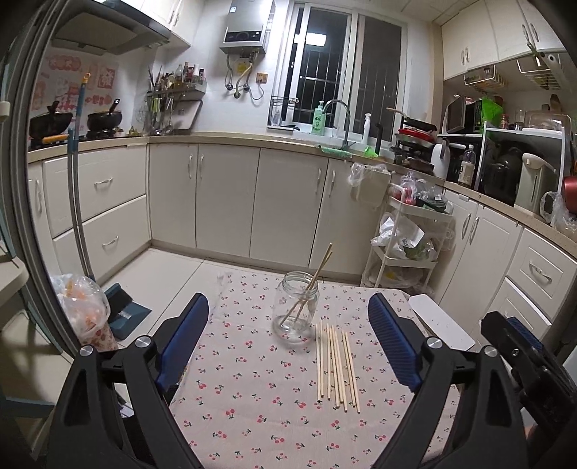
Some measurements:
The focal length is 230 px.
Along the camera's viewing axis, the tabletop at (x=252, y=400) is 0.28 m out.
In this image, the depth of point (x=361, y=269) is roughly 1.35 m.
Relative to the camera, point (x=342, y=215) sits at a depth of 1.24 m.
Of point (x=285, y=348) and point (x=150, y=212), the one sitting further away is point (x=150, y=212).
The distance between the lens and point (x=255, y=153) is 1.16 m.
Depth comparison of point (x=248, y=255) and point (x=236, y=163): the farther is point (x=248, y=255).
